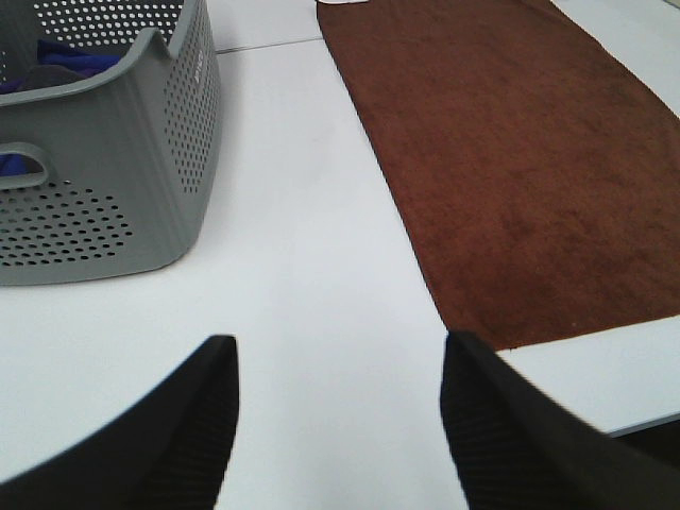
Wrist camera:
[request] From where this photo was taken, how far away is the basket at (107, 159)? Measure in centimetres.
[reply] around 34.8cm
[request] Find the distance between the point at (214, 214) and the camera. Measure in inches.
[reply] around 19.6in
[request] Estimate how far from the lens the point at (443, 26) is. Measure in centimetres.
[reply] around 72.4cm
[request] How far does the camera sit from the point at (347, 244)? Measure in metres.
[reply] around 0.470m
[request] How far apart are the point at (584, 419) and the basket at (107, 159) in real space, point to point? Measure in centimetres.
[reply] around 36.7cm
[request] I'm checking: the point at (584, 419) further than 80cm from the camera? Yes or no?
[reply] no
